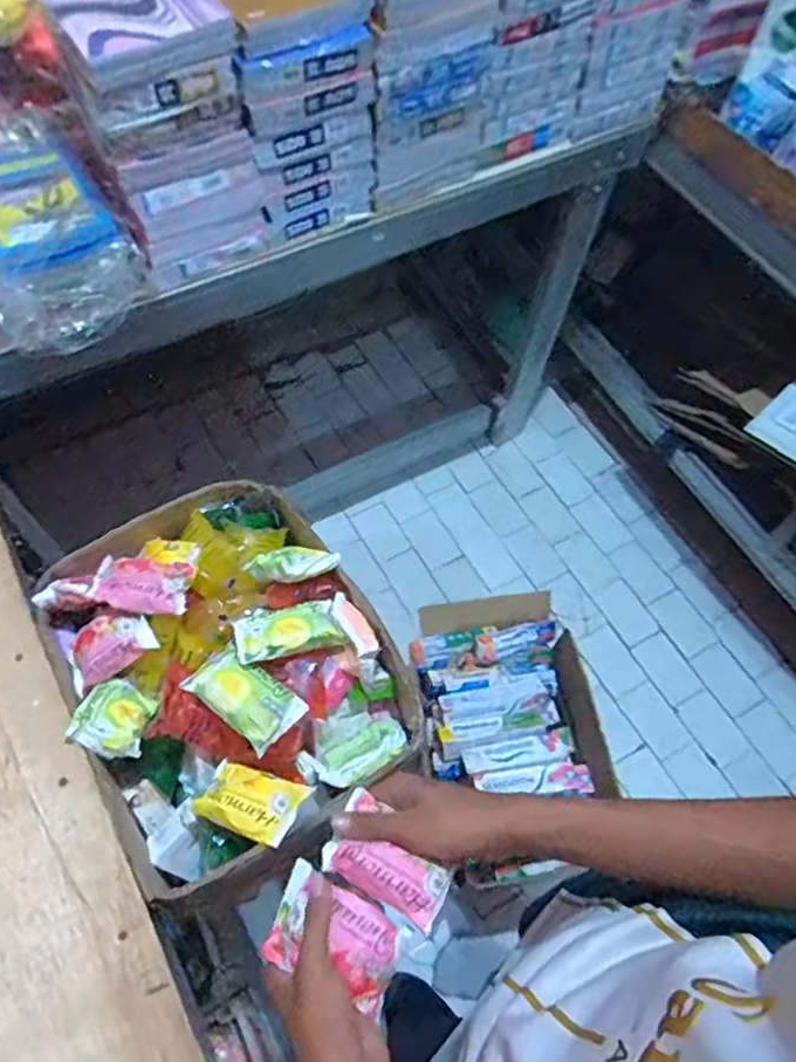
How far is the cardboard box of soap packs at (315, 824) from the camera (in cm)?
69.8
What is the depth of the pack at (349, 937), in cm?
48.9
